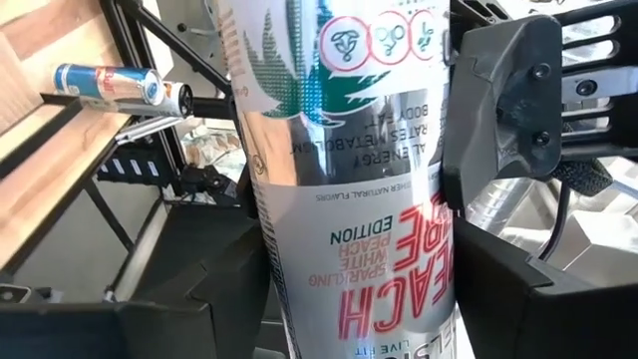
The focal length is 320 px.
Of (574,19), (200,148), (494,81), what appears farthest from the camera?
(200,148)

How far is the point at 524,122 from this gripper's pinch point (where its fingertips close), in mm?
80

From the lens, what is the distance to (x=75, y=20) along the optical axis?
0.48 m

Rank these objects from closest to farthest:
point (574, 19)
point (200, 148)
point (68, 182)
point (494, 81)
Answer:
point (494, 81), point (574, 19), point (68, 182), point (200, 148)

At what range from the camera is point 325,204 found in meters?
0.07

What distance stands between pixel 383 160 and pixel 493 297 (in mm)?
38

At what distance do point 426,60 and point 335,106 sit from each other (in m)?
0.02

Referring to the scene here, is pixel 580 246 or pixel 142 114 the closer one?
pixel 142 114

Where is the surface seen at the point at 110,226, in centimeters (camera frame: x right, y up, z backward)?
(-124.2, -26.3, -188.7)

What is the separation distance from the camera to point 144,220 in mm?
2313

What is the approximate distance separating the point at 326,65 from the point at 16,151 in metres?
0.27

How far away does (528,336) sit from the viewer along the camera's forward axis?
58mm

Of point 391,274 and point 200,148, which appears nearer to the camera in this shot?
point 391,274

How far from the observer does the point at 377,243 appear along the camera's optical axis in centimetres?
7.4

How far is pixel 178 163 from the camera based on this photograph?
83.8 cm

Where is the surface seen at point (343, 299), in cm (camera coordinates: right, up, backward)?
(0.5, -2.8, -7.7)

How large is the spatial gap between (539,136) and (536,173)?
0.01 metres

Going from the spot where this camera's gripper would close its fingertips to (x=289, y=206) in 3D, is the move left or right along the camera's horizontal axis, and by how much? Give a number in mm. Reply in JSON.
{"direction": "left", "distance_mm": 17}

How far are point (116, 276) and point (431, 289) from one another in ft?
7.73

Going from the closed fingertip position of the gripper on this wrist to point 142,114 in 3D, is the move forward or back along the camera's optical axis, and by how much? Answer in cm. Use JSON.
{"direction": "forward", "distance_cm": 41.9}

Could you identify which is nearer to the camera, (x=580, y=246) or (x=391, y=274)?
(x=391, y=274)

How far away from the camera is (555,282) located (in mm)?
64

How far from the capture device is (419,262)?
0.253 ft

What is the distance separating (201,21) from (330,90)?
3.37m

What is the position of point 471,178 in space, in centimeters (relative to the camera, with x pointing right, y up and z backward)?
(3.8, 0.1, -8.1)

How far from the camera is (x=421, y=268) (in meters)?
0.08

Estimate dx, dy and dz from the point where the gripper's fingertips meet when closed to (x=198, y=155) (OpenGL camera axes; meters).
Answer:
(-1.065, 0.254, -2.676)
